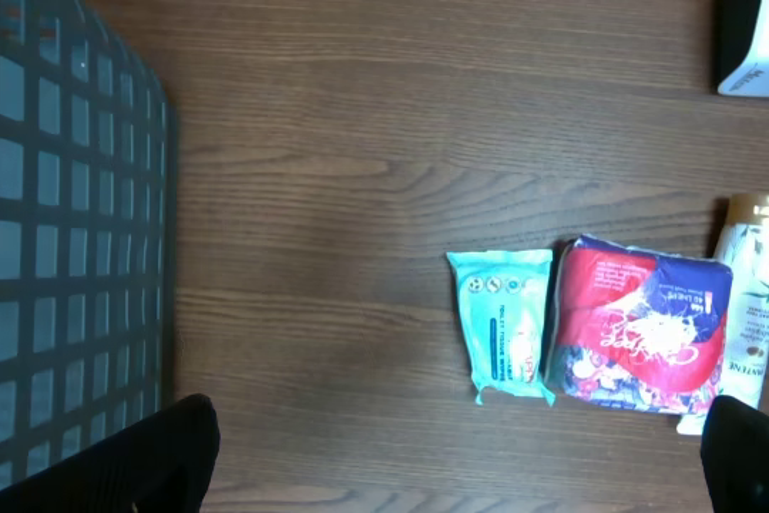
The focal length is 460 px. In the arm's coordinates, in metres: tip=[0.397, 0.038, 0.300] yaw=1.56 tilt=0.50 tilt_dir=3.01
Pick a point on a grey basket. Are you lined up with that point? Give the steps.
Grey basket: at (84, 123)
Where the gripper would land: (426, 310)
Offset right in the image ≈ -0.192 m
Offset up in the image ≈ 0.113 m
Image right, in the arm's axes = (cos(yaw), sin(yaw)) = (cos(1.56), sin(1.56)) = (0.011, 1.000)
Image up, in the arm's axes = (-sin(yaw), cos(yaw)) = (-1.000, 0.011)
Move = offset right × image right + offset up × image up = -0.192 × (0.011, 1.000) + 0.113 × (-1.000, 0.011) = (-0.115, -0.191) m
Target = tip + move = (0.397, 0.038) + (-0.115, -0.191) = (0.282, -0.153) m
Length of the move = √((-0.115)² + (-0.191)²) = 0.223 m
Lined up (within 0.02 m)? 0.223 ≥ 0.02, so no
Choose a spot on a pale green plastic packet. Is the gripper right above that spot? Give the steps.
Pale green plastic packet: at (501, 277)
Where the gripper would land: (426, 310)
Offset right in the image ≈ 0.061 m
Offset up in the image ≈ 0.029 m
Image right, in the arm's axes = (cos(yaw), sin(yaw)) = (cos(1.56), sin(1.56)) = (0.011, 1.000)
Image up, in the arm's axes = (-sin(yaw), cos(yaw)) = (-1.000, 0.011)
Move = offset right × image right + offset up × image up = 0.061 × (0.011, 1.000) + 0.029 × (-1.000, 0.011) = (-0.028, 0.061) m
Target = tip + move = (0.397, 0.038) + (-0.028, 0.061) = (0.369, 0.099) m
Length of the move = √((-0.028)² + 0.061²) = 0.067 m
Lined up (within 0.02 m)? 0.067 ≥ 0.02, so no
